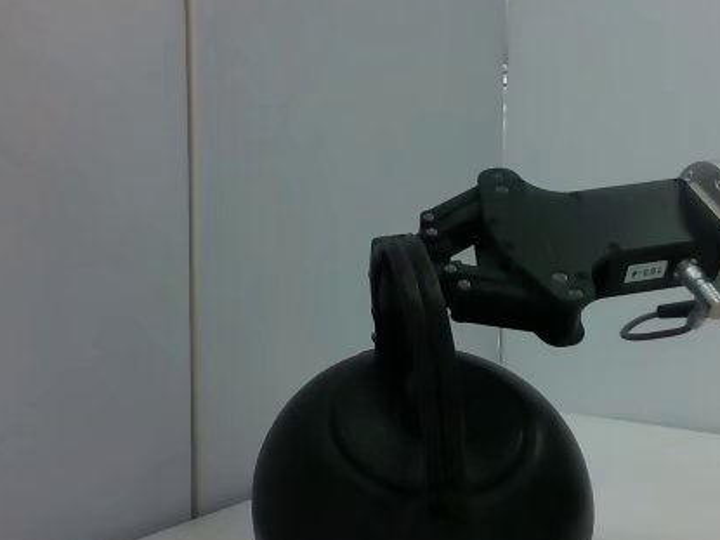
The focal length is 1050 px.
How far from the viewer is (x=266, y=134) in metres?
0.686

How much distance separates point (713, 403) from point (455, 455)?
0.583 meters

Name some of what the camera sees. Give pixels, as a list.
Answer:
- handle (415, 327)

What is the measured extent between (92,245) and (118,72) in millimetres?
97

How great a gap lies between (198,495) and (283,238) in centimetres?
17.6

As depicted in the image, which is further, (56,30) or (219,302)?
(219,302)

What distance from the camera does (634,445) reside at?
830 mm

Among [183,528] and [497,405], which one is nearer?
[497,405]

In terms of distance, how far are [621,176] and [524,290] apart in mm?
503

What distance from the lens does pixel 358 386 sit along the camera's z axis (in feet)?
1.239

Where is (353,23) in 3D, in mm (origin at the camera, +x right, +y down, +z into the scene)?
(-5, -175, 753)

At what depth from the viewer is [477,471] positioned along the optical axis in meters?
0.354

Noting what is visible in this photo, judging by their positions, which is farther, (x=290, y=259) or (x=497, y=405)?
(x=290, y=259)

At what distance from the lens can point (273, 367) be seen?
2.311 feet

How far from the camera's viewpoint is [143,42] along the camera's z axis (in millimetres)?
597

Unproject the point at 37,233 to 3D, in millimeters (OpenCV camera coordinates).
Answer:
(-167, -19, 549)

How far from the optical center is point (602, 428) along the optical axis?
0.890 m

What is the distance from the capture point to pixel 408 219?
2.709ft
